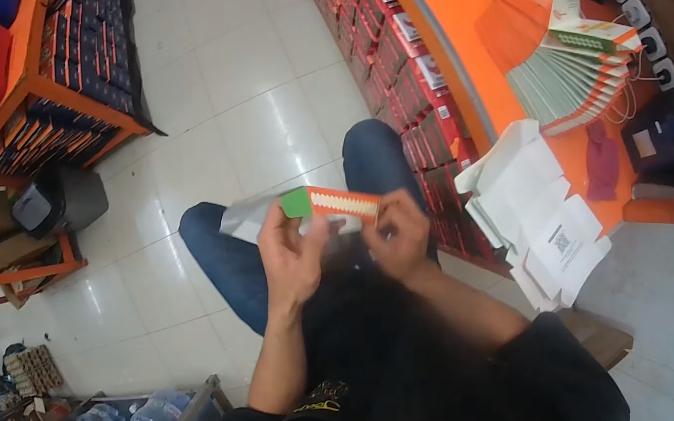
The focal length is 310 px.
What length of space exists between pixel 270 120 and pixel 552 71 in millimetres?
1133

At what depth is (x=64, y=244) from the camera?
107.4 cm

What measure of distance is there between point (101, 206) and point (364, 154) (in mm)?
1408

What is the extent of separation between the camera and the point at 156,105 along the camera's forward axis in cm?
120.1

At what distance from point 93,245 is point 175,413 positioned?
930mm

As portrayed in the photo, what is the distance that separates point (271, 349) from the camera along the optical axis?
335 millimetres

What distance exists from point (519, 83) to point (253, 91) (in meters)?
1.101

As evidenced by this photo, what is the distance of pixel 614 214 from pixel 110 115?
1.728 metres

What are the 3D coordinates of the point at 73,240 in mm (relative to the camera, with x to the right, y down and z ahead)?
(-1401, 188, 1160)

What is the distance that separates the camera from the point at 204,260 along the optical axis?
1.861ft

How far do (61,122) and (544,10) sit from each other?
1.405 meters

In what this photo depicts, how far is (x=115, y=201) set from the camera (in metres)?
1.212

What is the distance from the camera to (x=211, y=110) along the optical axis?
1.214m

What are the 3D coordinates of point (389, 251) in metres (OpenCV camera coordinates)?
(0.065, 0.051, 0.376)

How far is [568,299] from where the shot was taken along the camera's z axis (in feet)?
1.310

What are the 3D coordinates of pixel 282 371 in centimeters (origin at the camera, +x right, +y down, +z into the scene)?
(-6.8, 20.4, 34.1)

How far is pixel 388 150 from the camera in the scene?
1.959 feet

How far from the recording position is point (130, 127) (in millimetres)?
1069
